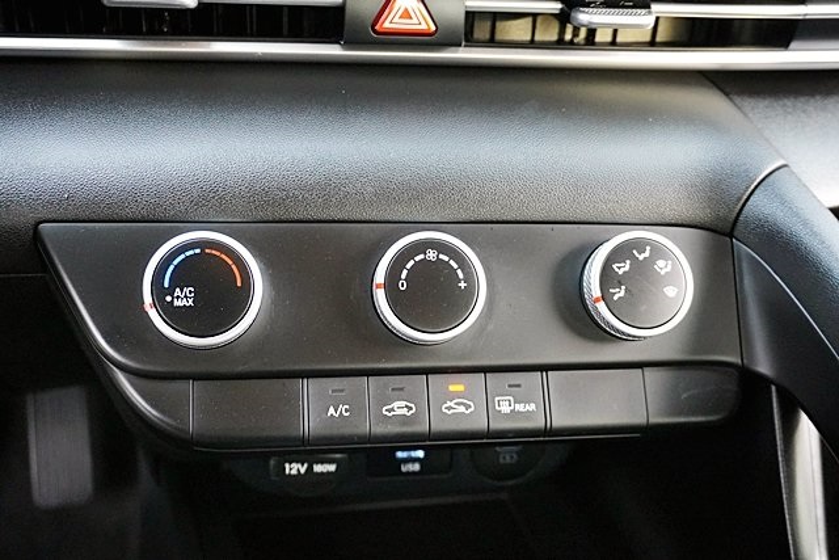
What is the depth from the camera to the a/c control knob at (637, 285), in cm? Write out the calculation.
Opposite edges: (581, 285), (694, 285)
Physical size across the view ≈ 4.7 cm
Size in pixels = 694 - 581 = 113 px
Focal length ≈ 930 px
Distance = focal length * physical size / size in pixels = 930 * 4.7 / 113 = 38.7 cm
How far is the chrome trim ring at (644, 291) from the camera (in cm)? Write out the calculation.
Opposite edges: (580, 283), (694, 283)
Physical size across the view ≈ 4.8 cm
Size in pixels = 694 - 580 = 114 px
Distance = focal length * physical size / size in pixels = 930 * 4.8 / 114 = 39.2 cm
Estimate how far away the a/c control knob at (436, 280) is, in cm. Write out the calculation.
Opposite edges: (371, 287), (487, 287)
Physical size across the view ≈ 4.7 cm
Size in pixels = 487 - 371 = 116 px
Distance = focal length * physical size / size in pixels = 930 * 4.7 / 116 = 37.7 cm
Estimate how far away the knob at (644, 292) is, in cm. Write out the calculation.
Opposite edges: (580, 285), (694, 285)
Physical size across the view ≈ 4.8 cm
Size in pixels = 694 - 580 = 114 px
Distance = focal length * physical size / size in pixels = 930 * 4.8 / 114 = 39.2 cm
